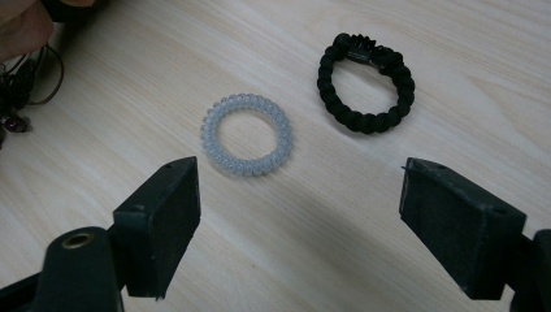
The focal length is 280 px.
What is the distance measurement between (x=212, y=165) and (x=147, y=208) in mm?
95

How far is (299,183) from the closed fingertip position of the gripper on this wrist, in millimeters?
40

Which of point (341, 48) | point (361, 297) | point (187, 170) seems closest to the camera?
point (187, 170)

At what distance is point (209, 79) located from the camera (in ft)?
0.576

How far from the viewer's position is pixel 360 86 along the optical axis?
16.2 centimetres

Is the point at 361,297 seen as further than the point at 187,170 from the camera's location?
Yes

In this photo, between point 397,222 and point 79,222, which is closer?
point 397,222

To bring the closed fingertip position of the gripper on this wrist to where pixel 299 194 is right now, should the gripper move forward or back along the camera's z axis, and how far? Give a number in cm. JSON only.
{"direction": "forward", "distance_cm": 3.7}

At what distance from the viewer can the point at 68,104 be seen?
18.4 centimetres

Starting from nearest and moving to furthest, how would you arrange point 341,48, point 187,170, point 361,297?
point 187,170, point 361,297, point 341,48

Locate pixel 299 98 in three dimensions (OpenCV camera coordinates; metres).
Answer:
(0.015, -0.034, 0.165)

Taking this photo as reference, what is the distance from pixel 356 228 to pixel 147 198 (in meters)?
0.106

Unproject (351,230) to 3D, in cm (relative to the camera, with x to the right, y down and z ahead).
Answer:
(3.9, 3.7, 14.2)

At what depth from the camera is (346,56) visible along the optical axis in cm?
16.3

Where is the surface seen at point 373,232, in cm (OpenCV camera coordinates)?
(5.0, 3.8, 14.0)

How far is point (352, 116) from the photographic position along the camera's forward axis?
146 mm

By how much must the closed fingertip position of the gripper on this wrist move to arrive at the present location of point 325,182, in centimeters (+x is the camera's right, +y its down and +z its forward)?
(1.8, 0.6, 3.7)

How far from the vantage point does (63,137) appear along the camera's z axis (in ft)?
0.582

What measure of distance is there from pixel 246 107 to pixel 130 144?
74mm

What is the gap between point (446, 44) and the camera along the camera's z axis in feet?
0.536

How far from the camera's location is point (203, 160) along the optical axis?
0.529 feet

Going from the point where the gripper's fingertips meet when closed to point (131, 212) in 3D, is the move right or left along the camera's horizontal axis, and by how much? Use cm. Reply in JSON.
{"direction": "left", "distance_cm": 4.1}

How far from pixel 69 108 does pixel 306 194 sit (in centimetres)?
16.3

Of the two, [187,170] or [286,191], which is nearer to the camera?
[187,170]

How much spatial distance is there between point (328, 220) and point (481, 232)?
8.3cm

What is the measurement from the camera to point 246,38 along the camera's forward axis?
181 millimetres

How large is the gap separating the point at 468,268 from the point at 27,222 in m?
0.216
